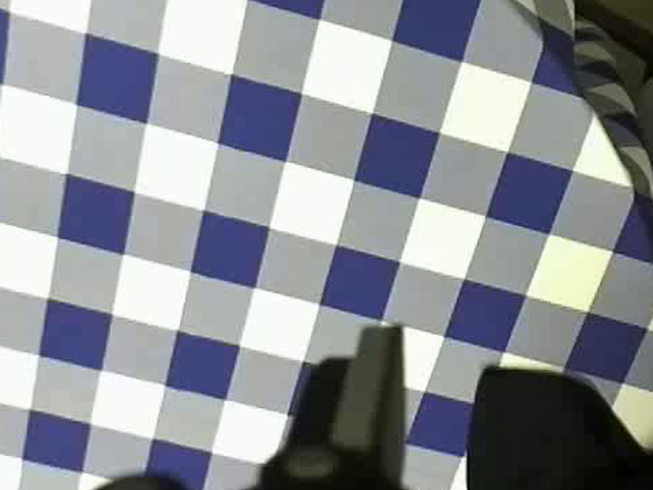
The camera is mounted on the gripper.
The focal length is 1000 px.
[request] How far is point (337, 190) located from point (554, 332) (centimetres)?
[reply] Roughly 16.6 cm
[request] how far away is point (341, 258) from the camera in this shot
(in centimetres)
[reply] Roughly 62.0 cm
[request] how far away is point (301, 214) from the camera in this shot
(in centimetres)
[reply] Roughly 61.0 cm
[request] Which is farther away in this picture, point (496, 56) or point (70, 254)?
[reply] Point (70, 254)
[request] How far away from the viewer does point (337, 190) sit (centimetres)?
[reply] Roughly 59.9 cm
[request] Report the depth value at point (78, 139). (in centimetres)
[reply] Roughly 60.7 cm
[request] For this image, determine the depth of point (554, 332). (in centimetres)
[reply] Roughly 62.6 cm
